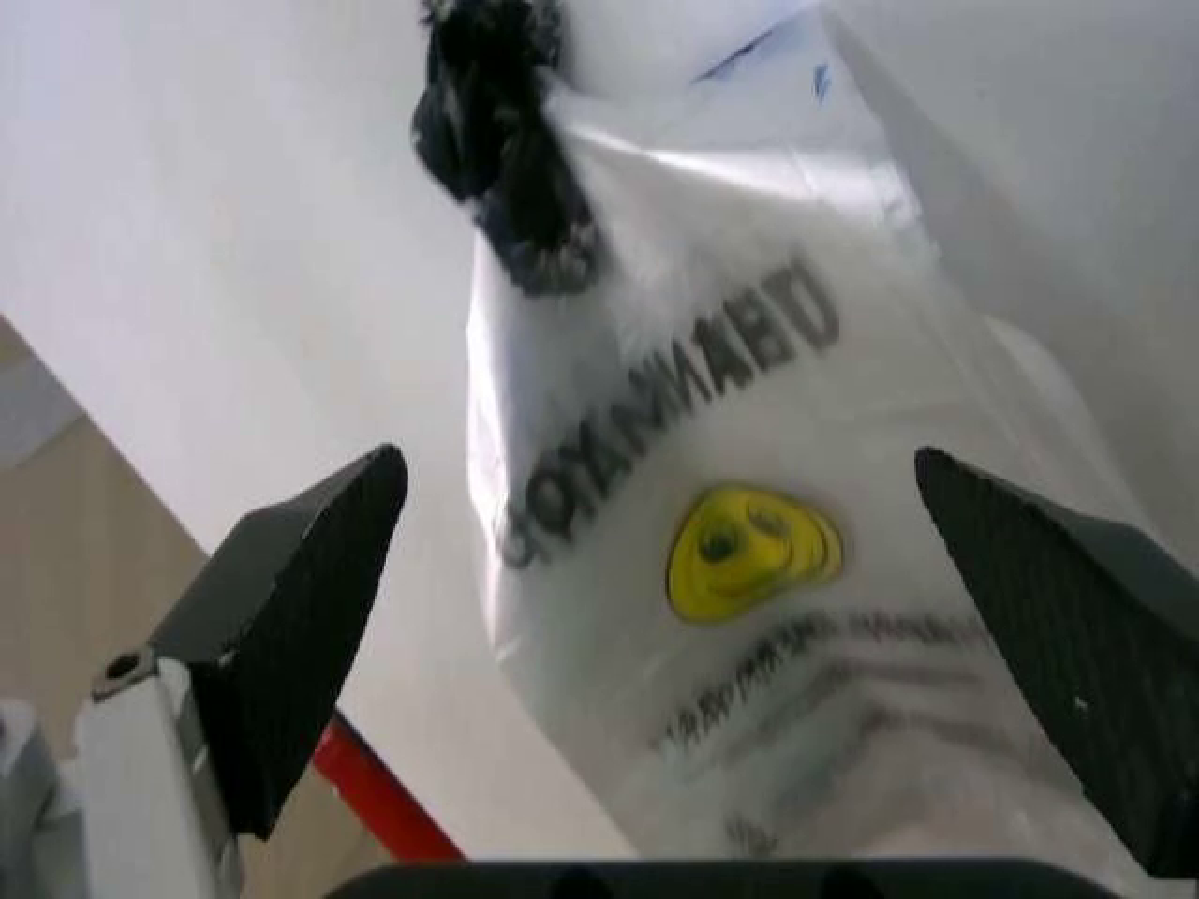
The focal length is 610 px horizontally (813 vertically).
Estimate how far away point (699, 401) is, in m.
0.311
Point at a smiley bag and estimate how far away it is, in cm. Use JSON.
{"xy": [735, 626], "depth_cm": 35.9}
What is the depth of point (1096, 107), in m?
0.215
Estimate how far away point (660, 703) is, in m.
0.373
